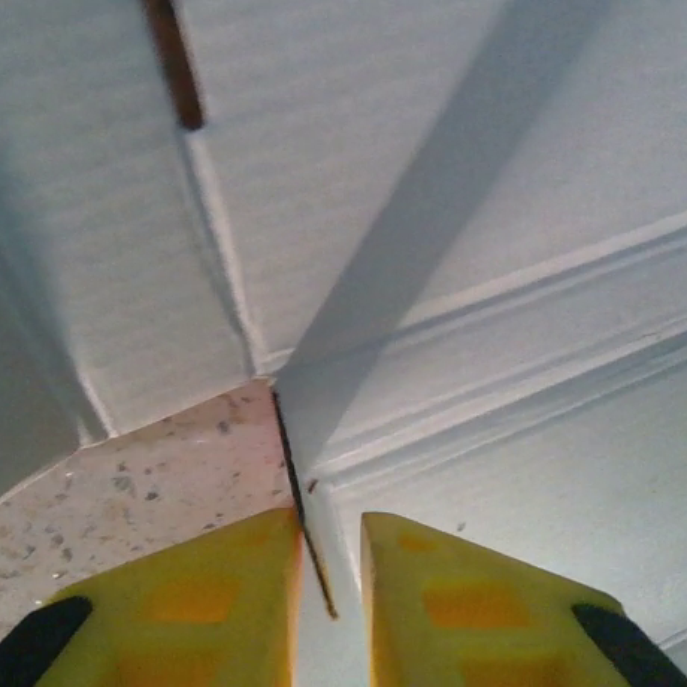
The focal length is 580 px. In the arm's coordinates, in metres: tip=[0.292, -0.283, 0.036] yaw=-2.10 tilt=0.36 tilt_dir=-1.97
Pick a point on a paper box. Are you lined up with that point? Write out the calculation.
Paper box: at (472, 194)
Where the gripper would land: (287, 452)
Gap right in the image ≈ 0.035 m
Gap up in the image ≈ 0.048 m
Image right, in the arm's axes = (cos(yaw), sin(yaw)) = (cos(-2.10), sin(-2.10)) = (-0.505, -0.863)
Image up, in the arm's axes = (-sin(yaw), cos(yaw)) = (0.863, -0.505)
Move = gap right × image right + gap up × image up = 0.035 × (-0.505, -0.863) + 0.048 × (0.863, -0.505) = (0.024, -0.054) m
Goal = tip + move = (0.292, -0.283) + (0.024, -0.054) = (0.316, -0.337) m
Length of the move = √(0.024² + (-0.054)²) = 0.059 m
Lined up (within 0.02 m)? 0.059 ≥ 0.02, so no
